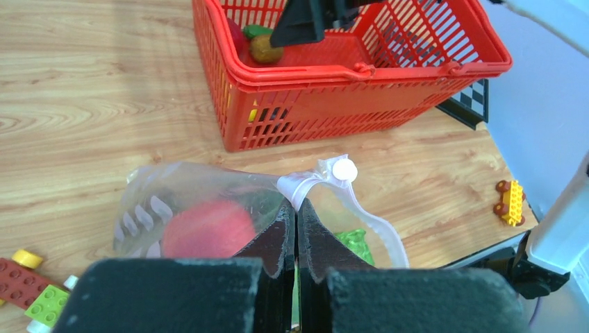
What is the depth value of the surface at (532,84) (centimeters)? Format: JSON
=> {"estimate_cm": 72}
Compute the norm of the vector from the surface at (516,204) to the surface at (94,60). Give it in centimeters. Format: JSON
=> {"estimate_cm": 86}
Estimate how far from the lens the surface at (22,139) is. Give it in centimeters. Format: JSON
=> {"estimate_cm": 40}
